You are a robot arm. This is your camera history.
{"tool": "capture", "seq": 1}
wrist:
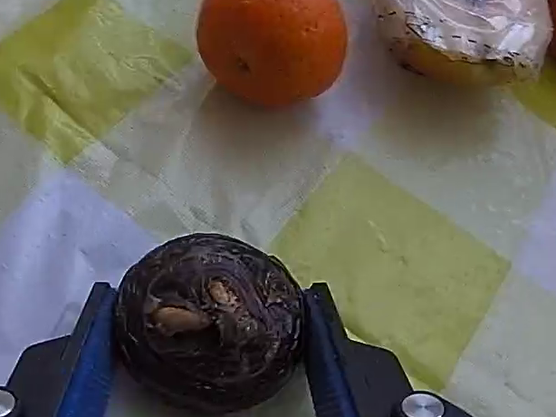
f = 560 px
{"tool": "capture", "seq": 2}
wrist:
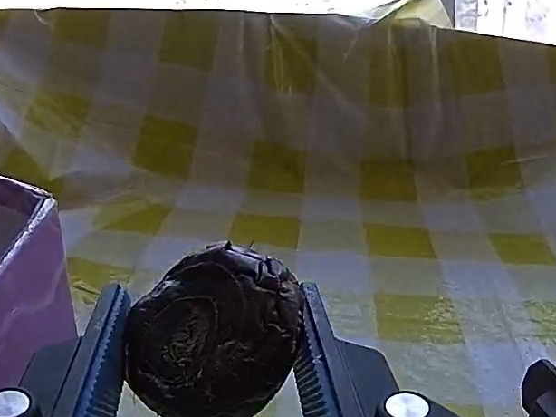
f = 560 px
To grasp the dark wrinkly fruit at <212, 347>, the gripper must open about 0.042 meters.
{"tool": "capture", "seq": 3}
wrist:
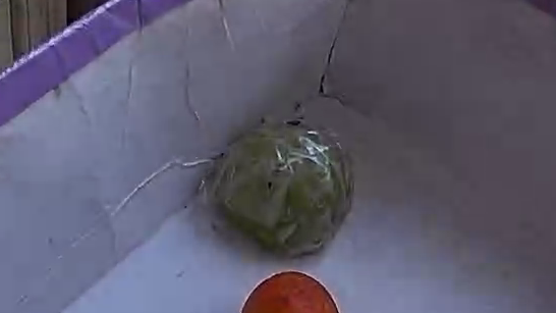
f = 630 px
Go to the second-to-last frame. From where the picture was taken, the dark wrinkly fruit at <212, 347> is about 0.109 meters away.
